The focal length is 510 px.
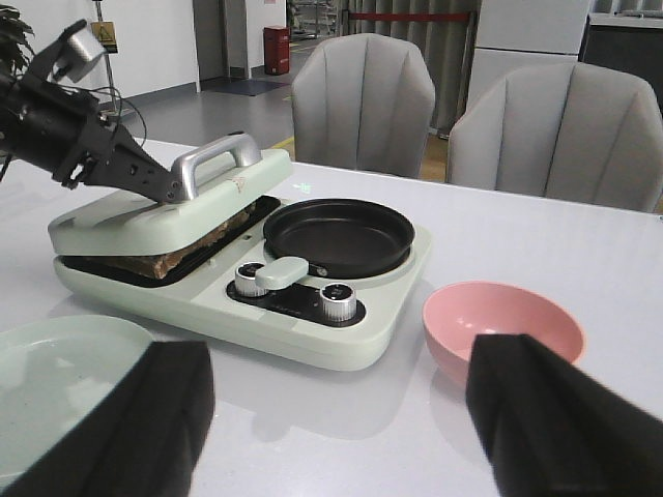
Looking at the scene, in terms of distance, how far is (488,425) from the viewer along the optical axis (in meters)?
0.09

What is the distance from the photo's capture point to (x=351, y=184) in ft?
2.93

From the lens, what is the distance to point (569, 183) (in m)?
1.24

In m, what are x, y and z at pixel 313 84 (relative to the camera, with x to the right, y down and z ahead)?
(-0.052, -0.518, 1.739)

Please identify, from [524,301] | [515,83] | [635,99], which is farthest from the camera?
[515,83]

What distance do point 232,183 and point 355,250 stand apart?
0.15 m

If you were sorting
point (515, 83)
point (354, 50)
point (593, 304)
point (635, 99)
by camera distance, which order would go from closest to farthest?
point (593, 304) → point (635, 99) → point (515, 83) → point (354, 50)

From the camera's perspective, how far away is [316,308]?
1.463 feet

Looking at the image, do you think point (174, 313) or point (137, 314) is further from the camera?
point (137, 314)

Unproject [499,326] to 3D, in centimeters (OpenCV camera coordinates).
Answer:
(16.3, 8.6, 48.8)

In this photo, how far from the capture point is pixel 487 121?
49.31 inches

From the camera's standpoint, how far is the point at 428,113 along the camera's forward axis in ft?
5.47

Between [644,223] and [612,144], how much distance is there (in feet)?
1.52

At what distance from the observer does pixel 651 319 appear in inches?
21.64

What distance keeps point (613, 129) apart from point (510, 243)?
65.9 centimetres

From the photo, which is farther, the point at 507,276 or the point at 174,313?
the point at 507,276

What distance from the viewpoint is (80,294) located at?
0.52 metres

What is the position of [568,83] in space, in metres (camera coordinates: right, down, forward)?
(0.576, -0.369, 1.237)

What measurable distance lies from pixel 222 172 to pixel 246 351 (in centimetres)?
19.5

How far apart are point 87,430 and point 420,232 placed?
0.54m

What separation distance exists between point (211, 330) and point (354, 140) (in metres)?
1.46

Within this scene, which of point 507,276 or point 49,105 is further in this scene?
point 507,276

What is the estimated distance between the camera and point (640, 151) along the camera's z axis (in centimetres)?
109.7
